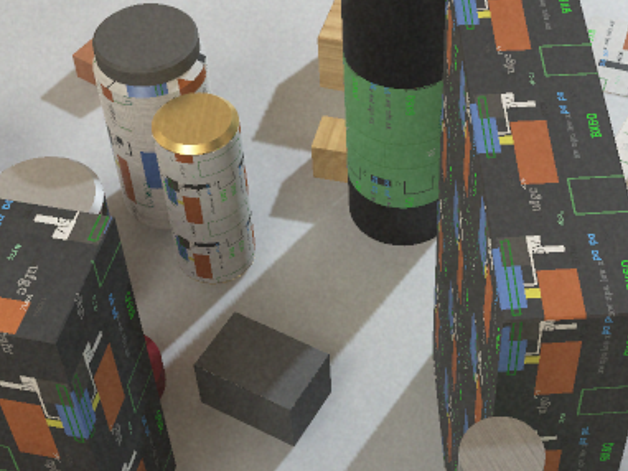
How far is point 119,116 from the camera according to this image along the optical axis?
0.831 meters

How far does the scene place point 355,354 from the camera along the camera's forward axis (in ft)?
2.758

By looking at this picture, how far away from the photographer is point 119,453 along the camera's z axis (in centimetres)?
68.5

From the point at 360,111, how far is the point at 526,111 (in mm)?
294

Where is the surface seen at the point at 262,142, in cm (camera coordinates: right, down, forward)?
(-3.8, -6.9, 96.6)

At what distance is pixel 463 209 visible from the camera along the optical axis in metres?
0.579

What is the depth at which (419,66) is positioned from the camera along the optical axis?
0.768 meters

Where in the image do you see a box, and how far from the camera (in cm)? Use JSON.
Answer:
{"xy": [536, 242], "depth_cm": 48.2}

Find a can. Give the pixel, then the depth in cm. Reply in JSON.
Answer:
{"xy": [205, 186], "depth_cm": 80.4}

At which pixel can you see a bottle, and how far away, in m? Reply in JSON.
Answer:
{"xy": [396, 51], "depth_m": 0.758}

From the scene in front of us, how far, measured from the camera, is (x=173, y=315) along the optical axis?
2.849 ft

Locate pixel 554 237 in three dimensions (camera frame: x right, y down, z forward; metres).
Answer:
(0.090, 0.001, 0.483)

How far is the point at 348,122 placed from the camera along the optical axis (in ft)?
2.754

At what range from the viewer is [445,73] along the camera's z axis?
0.632 meters

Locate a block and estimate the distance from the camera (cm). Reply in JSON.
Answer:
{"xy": [264, 377], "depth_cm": 78.3}
